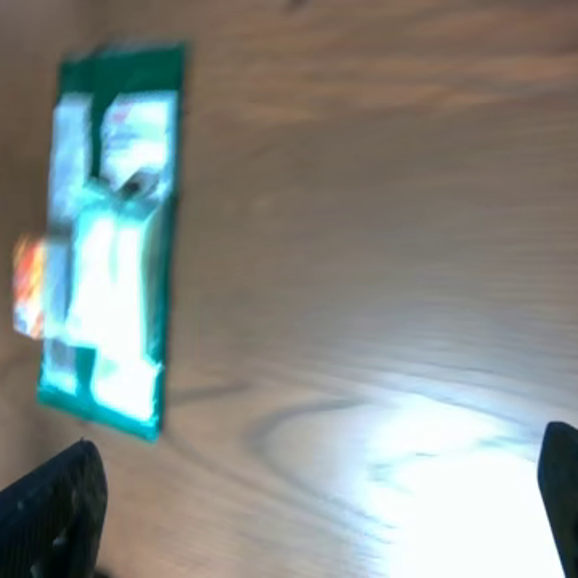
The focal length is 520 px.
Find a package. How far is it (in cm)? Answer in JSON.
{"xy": [100, 254], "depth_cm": 37.7}
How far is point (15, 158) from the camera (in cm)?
47.4
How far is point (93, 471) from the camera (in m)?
0.10
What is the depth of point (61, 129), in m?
0.43
